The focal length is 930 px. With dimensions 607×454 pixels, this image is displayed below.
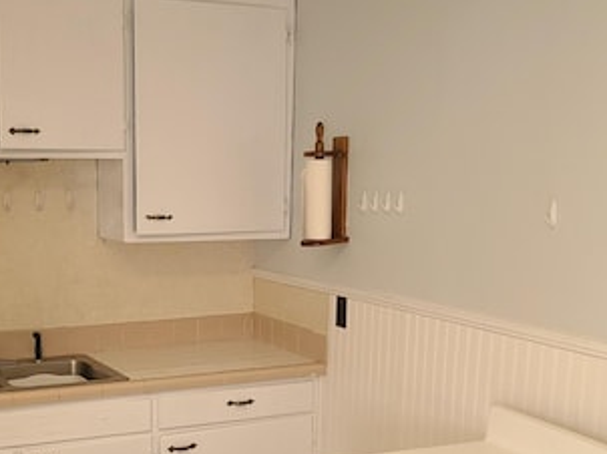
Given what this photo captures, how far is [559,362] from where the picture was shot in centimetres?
245

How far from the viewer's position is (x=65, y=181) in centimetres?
360

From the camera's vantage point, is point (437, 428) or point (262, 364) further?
point (262, 364)

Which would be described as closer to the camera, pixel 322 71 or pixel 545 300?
pixel 545 300

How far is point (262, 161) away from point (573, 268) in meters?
1.50

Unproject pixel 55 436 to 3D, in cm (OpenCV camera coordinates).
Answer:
(-83, 70, 300)

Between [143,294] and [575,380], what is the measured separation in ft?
6.40

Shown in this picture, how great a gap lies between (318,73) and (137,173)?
770 millimetres

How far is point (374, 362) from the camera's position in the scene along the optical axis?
3190mm

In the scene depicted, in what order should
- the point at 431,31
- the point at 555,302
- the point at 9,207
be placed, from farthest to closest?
the point at 9,207 → the point at 431,31 → the point at 555,302

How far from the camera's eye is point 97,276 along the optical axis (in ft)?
12.1

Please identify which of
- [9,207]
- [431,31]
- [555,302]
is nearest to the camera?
[555,302]

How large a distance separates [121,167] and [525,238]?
1.53m

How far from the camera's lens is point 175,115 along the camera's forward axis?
135 inches

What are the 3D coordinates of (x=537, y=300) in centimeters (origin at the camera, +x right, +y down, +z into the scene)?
(62, 20, 253)

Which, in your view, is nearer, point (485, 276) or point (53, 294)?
point (485, 276)

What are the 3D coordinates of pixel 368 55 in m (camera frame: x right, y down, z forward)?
(0.22, -0.58, 3.24)

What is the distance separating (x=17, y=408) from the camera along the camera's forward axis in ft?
9.59

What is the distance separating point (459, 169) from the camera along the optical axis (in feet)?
9.29

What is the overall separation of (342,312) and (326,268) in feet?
0.65

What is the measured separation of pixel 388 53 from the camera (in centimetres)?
314

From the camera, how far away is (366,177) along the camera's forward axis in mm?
3245

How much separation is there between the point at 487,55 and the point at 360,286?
0.93 m
